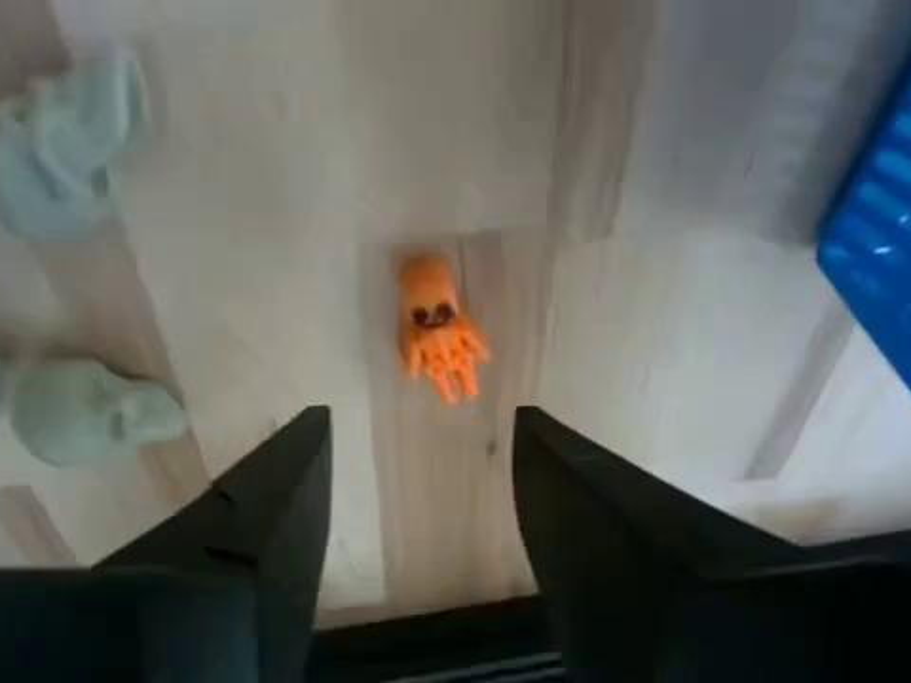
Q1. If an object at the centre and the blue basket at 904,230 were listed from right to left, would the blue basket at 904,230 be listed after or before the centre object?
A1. before

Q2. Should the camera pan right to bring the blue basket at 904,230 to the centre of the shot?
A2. yes

